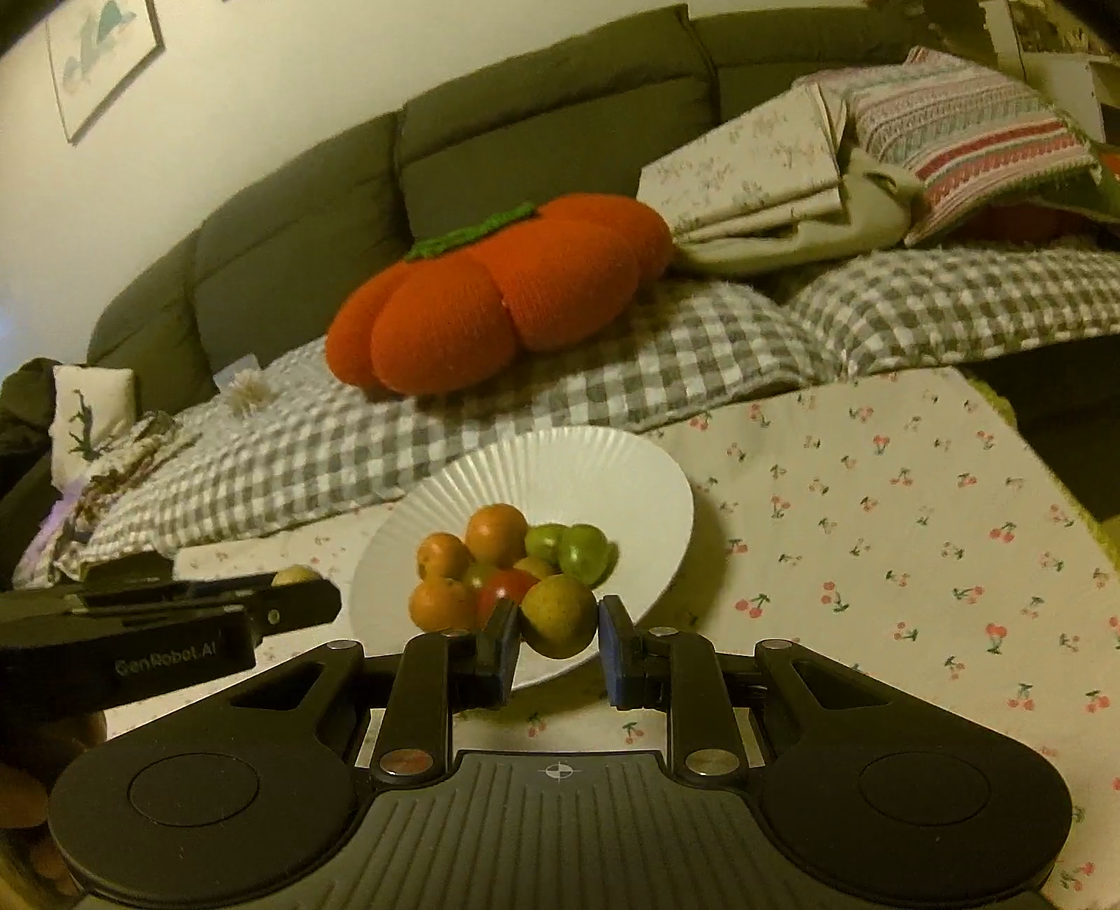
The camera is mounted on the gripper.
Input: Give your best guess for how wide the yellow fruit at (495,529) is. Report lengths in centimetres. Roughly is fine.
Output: roughly 4 cm
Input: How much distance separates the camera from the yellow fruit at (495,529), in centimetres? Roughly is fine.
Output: Depth: 31 cm.
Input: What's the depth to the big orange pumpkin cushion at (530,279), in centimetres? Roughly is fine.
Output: It's 38 cm away.
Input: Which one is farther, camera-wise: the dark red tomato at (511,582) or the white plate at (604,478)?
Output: The white plate sits farther back.
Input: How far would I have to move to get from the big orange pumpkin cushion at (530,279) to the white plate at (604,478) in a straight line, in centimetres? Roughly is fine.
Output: Looks like 17 cm.
